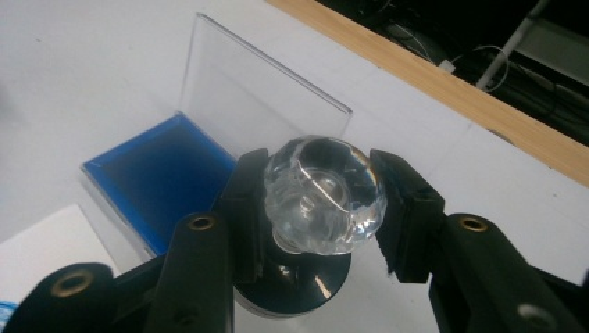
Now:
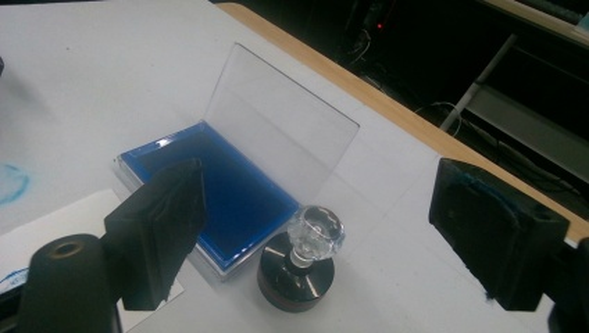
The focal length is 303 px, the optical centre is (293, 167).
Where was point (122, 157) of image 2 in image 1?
[86, 167]
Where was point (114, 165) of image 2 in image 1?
[81, 175]
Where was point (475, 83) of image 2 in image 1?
[528, 19]
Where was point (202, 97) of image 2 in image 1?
[184, 81]
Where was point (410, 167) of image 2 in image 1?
[435, 143]
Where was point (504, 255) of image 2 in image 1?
on the gripper
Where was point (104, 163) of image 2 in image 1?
[72, 173]
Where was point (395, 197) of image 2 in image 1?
hidden
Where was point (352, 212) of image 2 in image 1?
hidden
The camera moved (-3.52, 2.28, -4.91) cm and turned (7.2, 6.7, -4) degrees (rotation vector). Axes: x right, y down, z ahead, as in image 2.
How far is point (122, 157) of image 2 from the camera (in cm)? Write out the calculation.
Match in image 1: (86, 167)
Lens distortion: small
Without the rotation = (86, 167) rotated by (-7.2, -6.7, 4) degrees = (27, 190)
Disparity in x = 27 - 122 = -95 px
Pixels from centre = 27 - 293 = -266 px
Depth = (focal length * move right - pixels from centre * move ahead) / disparity = (303 * (-3.52) - (-266) * (-4.91)) / (-95) = (-1066.56 - 1306.06) / (-95) = -2372.62 / (-95) = 25.0 cm
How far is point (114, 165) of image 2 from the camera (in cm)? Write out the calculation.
Match in image 1: (81, 175)
Lens distortion: small
Without the rotation = (81, 175) rotated by (-7.2, -6.7, 4) degrees = (20, 198)
Disparity in x = 20 - 114 = -94 px
Pixels from centre = 20 - 293 = -273 px
Depth = (focal length * move right - pixels from centre * move ahead) / disparity = (303 * (-3.52) - (-273) * (-4.91)) / (-94) = (-1066.56 - 1340.43) / (-94) = -2406.99 / (-94) = 25.6 cm
